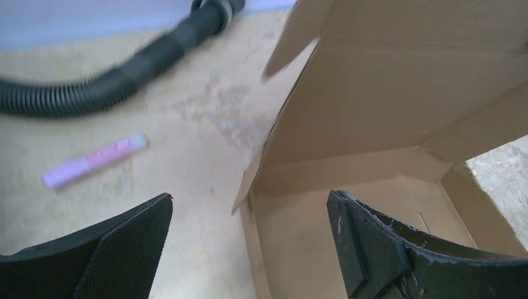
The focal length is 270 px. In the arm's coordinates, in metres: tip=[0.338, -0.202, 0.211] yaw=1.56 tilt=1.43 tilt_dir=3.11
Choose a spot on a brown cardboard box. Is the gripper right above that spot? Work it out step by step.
Brown cardboard box: at (408, 99)
Where the gripper would land: (234, 264)
Error right in the image ≈ 0.131 m
Error up in the image ≈ 0.099 m
Image right, in the arm's axes = (cos(yaw), sin(yaw)) = (cos(1.56), sin(1.56)) = (0.011, 1.000)
Image up, in the arm's axes = (-sin(yaw), cos(yaw)) = (-1.000, 0.011)
Move = error right × image right + error up × image up = 0.131 × (0.011, 1.000) + 0.099 × (-1.000, 0.011) = (-0.098, 0.132) m
Goal = tip + move = (0.338, -0.202) + (-0.098, 0.132) = (0.240, -0.070) m
Distance to move = √((-0.098)² + 0.132²) = 0.164 m
Lined up (within 0.02 m)? 0.164 ≥ 0.02, so no
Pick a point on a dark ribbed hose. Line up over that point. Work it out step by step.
Dark ribbed hose: at (70, 99)
Where the gripper would land: (234, 264)
Error right in the image ≈ -0.224 m
Error up in the image ≈ 0.182 m
Image right, in the arm's axes = (cos(yaw), sin(yaw)) = (cos(1.56), sin(1.56)) = (0.011, 1.000)
Image up, in the arm's axes = (-sin(yaw), cos(yaw)) = (-1.000, 0.011)
Move = error right × image right + error up × image up = -0.224 × (0.011, 1.000) + 0.182 × (-1.000, 0.011) = (-0.184, -0.222) m
Goal = tip + move = (0.338, -0.202) + (-0.184, -0.222) = (0.154, -0.424) m
Distance to move = √((-0.184)² + (-0.222)²) = 0.288 m
Lined up to begin with (within 0.02 m)? 0.288 ≥ 0.02, so no
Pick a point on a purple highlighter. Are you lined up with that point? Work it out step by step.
Purple highlighter: at (81, 166)
Where the gripper would land: (234, 264)
Error right in the image ≈ -0.190 m
Error up in the image ≈ 0.099 m
Image right, in the arm's axes = (cos(yaw), sin(yaw)) = (cos(1.56), sin(1.56)) = (0.011, 1.000)
Image up, in the arm's axes = (-sin(yaw), cos(yaw)) = (-1.000, 0.011)
Move = error right × image right + error up × image up = -0.190 × (0.011, 1.000) + 0.099 × (-1.000, 0.011) = (-0.101, -0.189) m
Goal = tip + move = (0.338, -0.202) + (-0.101, -0.189) = (0.237, -0.391) m
Distance to move = √((-0.101)² + (-0.189)²) = 0.214 m
Lined up (within 0.02 m)? 0.214 ≥ 0.02, so no
